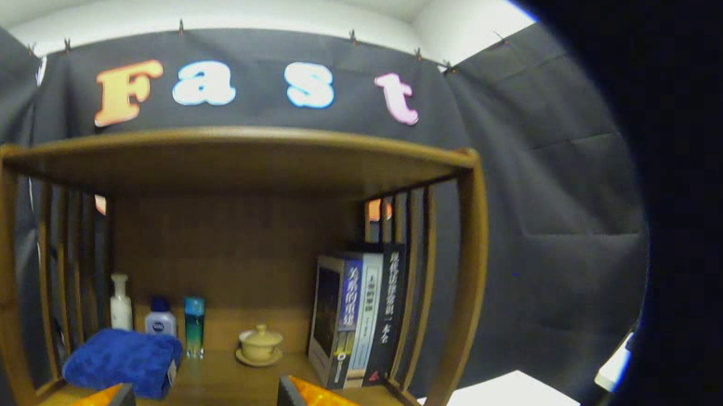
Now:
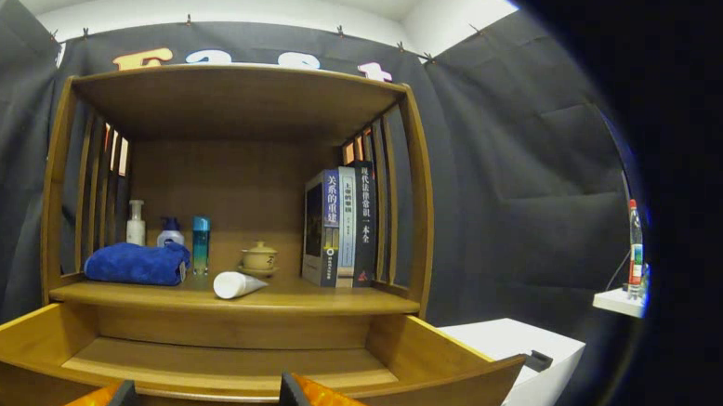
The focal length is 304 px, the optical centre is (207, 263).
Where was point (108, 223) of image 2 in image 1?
[86, 312]
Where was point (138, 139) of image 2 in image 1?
[119, 198]
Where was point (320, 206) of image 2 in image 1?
[335, 301]
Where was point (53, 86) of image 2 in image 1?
[33, 111]
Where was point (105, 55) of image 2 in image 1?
[89, 70]
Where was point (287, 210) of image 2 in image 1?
[295, 279]
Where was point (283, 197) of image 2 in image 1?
[291, 263]
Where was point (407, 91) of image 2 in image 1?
[469, 164]
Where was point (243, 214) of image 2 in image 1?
[244, 288]
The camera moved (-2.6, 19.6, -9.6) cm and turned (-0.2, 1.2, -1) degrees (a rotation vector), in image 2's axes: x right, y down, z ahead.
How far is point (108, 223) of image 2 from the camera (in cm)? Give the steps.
In image 1: (86, 312)
Lens distortion: too large to triangulate
Depth by eye: about 62.9 cm
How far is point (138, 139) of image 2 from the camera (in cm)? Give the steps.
In image 1: (119, 198)
Lens distortion: too large to triangulate
Depth by eye: about 70.4 cm
